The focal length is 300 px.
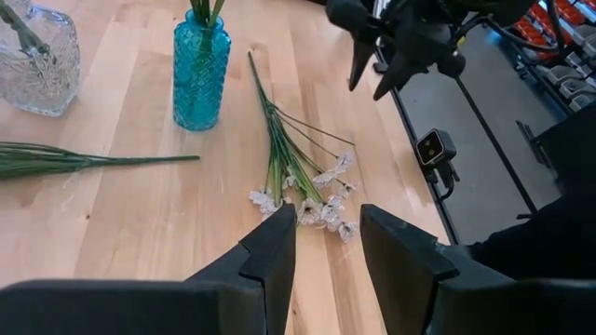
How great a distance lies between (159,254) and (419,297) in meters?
0.271

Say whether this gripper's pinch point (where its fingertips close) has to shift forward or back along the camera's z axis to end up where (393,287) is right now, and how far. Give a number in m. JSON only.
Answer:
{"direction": "back", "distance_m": 0.032}

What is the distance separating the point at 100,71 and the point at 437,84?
100.44 inches

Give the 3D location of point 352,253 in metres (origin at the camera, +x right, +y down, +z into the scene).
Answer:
(0.060, 0.096, 0.348)

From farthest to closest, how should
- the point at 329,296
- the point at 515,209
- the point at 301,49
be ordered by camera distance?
the point at 515,209 > the point at 301,49 > the point at 329,296

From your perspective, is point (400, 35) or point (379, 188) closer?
point (400, 35)

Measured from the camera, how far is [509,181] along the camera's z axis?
79.22 inches

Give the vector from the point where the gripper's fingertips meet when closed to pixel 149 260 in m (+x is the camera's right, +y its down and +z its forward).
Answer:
(-0.148, 0.063, 0.164)

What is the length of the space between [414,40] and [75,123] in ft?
1.229

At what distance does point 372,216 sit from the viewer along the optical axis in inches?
3.64

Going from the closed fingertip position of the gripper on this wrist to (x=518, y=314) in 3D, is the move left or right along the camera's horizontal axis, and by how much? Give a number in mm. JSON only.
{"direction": "right", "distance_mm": 18}

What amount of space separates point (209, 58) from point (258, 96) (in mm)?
147

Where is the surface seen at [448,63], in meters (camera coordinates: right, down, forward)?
(0.183, -0.132, 0.370)

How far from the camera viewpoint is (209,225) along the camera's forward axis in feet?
1.021

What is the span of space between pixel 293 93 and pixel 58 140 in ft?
1.008

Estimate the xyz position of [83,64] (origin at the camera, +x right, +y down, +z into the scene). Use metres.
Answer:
(-0.272, -0.133, 0.374)

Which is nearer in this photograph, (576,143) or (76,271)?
(76,271)

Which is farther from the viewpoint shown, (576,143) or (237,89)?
(576,143)

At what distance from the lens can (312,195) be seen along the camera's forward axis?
361 mm

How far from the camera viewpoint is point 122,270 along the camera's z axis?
0.263 meters

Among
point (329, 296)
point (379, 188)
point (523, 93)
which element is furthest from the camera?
point (523, 93)

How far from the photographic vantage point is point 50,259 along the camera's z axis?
250 millimetres

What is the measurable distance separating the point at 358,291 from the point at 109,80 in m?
0.392

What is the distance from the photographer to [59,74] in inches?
11.42

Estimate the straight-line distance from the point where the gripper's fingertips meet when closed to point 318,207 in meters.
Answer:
0.234

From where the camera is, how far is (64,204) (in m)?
0.277

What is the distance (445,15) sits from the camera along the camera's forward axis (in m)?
0.334
